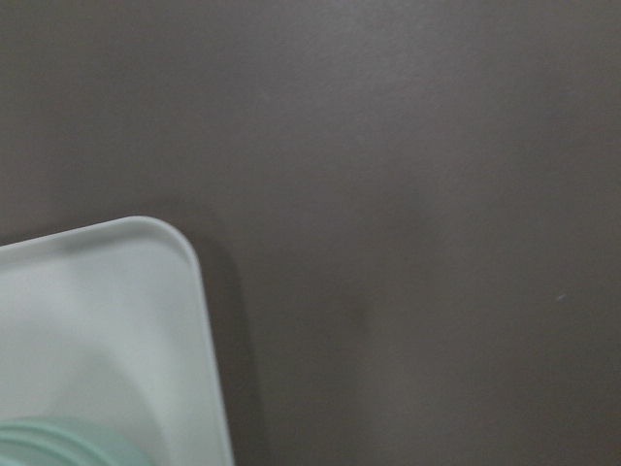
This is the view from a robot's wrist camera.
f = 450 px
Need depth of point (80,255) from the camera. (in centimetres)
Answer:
25.2 centimetres.
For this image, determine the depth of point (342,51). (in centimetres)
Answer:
24.8 centimetres.
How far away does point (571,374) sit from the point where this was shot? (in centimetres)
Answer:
22.8 centimetres.
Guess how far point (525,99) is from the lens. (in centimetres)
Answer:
23.9 centimetres.
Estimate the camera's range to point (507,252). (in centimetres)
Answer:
23.5 centimetres.
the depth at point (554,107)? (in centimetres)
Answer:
23.7 centimetres.
